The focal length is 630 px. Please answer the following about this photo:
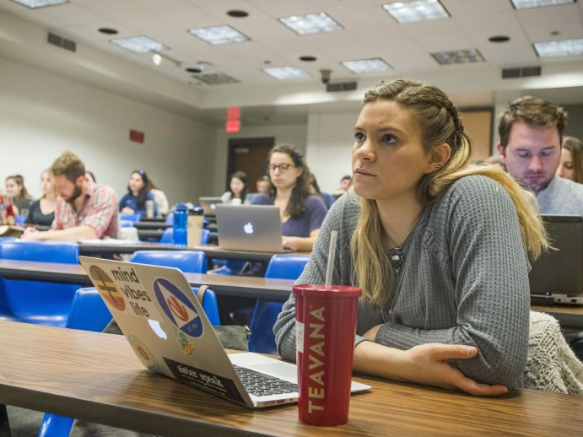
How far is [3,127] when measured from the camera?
9055mm

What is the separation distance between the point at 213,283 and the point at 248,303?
0.65 m

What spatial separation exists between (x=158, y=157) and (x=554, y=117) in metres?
10.8

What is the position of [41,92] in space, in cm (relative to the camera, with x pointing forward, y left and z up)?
(963, 383, 194)

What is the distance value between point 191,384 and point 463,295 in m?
0.45

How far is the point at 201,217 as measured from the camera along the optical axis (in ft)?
13.5

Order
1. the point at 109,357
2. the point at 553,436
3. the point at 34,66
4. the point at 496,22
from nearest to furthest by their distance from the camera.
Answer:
1. the point at 553,436
2. the point at 109,357
3. the point at 496,22
4. the point at 34,66

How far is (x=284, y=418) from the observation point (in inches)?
29.2

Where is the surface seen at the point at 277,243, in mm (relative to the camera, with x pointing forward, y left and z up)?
(3576, 82, -141)

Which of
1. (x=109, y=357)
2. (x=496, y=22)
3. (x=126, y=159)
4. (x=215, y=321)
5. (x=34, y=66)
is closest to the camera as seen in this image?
(x=109, y=357)

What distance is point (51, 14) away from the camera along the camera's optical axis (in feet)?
25.9

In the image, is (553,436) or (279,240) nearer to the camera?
(553,436)

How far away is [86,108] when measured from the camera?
1051cm

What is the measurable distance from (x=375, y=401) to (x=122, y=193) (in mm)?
10984

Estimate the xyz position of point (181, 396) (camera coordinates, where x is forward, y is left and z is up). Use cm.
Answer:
(84, 15, -24)

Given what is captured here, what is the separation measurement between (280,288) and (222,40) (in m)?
7.18

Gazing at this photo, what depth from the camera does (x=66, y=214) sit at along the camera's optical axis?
13.8ft

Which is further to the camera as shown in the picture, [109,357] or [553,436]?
[109,357]

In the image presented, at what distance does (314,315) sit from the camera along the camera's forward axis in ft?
2.25

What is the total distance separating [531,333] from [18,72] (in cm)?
958

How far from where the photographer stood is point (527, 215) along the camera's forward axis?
3.87ft

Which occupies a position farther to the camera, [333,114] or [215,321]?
[333,114]

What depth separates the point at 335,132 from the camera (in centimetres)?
1205
